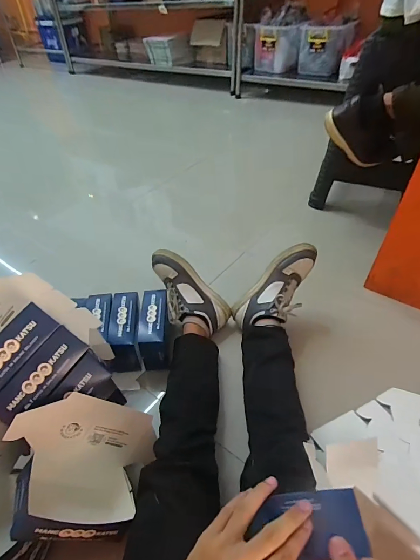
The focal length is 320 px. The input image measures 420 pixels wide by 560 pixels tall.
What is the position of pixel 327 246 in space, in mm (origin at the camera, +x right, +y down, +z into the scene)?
(414, -101, 1235)

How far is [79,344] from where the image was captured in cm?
53.6

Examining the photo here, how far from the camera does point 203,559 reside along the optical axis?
277 millimetres

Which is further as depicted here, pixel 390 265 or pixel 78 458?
pixel 390 265

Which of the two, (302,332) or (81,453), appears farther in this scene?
(302,332)

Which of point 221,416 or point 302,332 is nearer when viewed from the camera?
point 221,416

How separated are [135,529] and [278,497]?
0.286m

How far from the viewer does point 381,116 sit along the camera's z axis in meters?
1.095

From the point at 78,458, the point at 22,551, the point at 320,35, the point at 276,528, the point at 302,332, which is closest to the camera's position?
the point at 276,528

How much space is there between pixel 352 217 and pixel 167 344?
907 mm

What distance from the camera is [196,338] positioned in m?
0.705

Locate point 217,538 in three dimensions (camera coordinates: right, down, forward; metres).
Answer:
(0.008, 0.258, 0.286)

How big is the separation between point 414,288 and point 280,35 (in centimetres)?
223.8

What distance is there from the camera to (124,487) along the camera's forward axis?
0.549 m

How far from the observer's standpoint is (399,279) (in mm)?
945

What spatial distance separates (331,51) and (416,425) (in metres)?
2.434

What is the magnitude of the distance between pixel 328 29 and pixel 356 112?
153.9cm

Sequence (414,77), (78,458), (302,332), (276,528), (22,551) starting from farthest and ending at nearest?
(414,77) → (302,332) → (78,458) → (22,551) → (276,528)

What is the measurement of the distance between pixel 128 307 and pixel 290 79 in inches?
93.84

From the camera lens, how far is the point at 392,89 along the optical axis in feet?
3.468

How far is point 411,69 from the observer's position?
1024mm

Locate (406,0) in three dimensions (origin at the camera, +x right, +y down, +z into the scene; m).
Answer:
(0.481, -0.676, 0.979)

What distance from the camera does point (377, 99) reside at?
1079 millimetres
